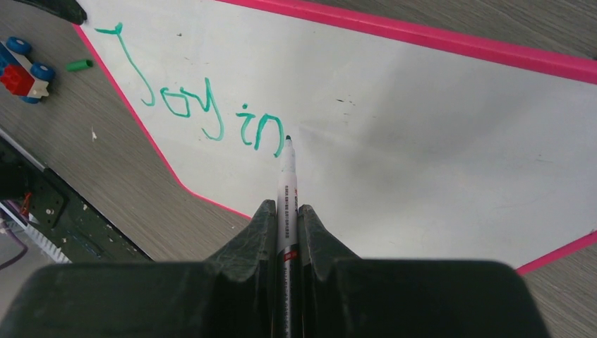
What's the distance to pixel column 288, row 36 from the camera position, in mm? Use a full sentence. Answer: Pixel column 288, row 36 has a depth from the camera of 138 mm.
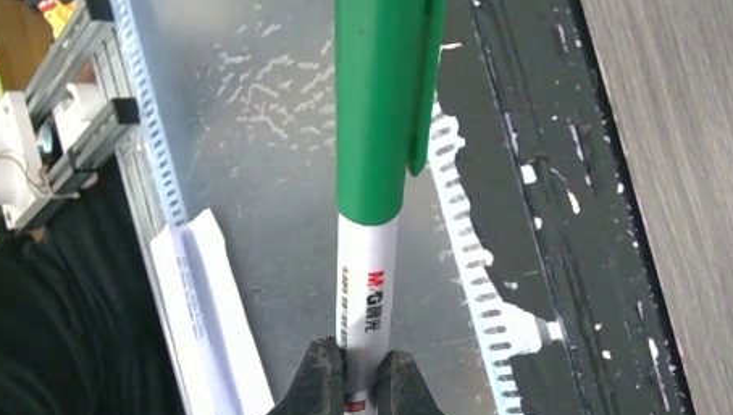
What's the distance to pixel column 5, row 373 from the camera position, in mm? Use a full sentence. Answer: Pixel column 5, row 373 has a depth from the camera of 1053 mm.
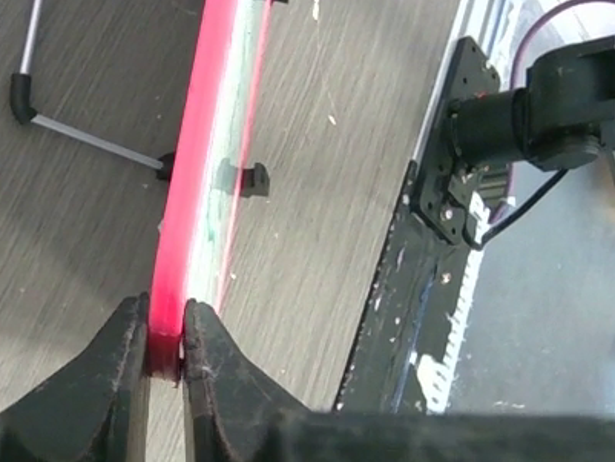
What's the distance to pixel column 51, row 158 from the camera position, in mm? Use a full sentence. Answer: Pixel column 51, row 158 has a depth from the camera of 338 mm.
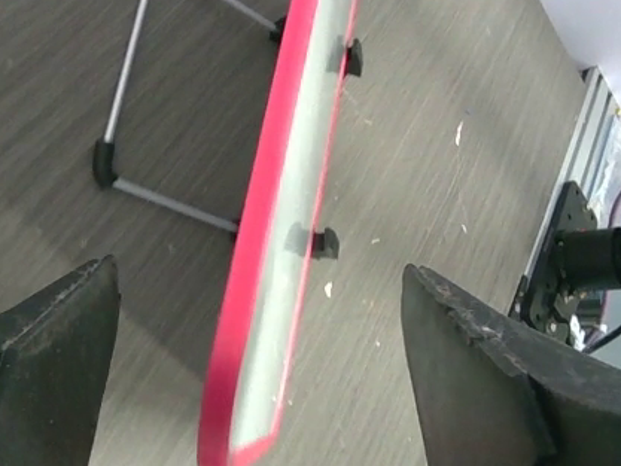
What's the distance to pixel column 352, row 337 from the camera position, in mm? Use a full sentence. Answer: Pixel column 352, row 337 has a depth from the camera of 470 mm.
